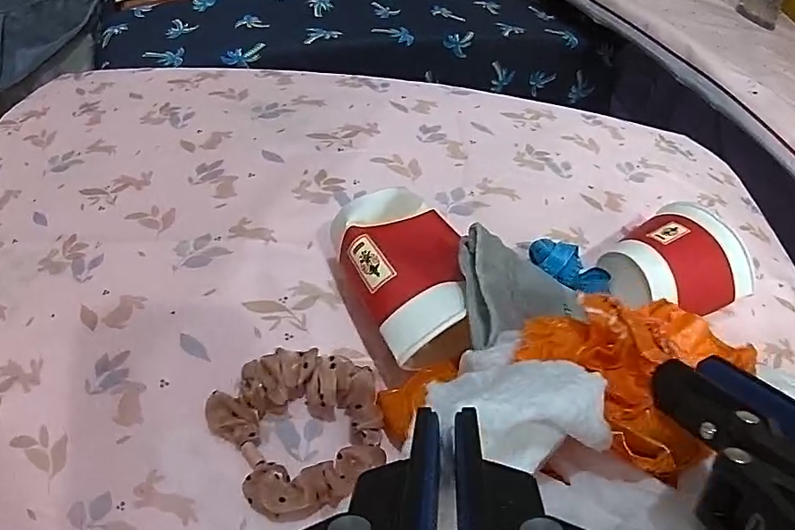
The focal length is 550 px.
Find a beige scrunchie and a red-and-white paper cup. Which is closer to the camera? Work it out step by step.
Beige scrunchie: at (333, 383), depth: about 22.0 cm
Red-and-white paper cup: at (397, 250), depth: about 24.8 cm
Depths: 22.0 < 24.8
Answer: beige scrunchie
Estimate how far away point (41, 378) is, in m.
0.206
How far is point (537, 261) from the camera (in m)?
0.299
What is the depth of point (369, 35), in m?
0.579
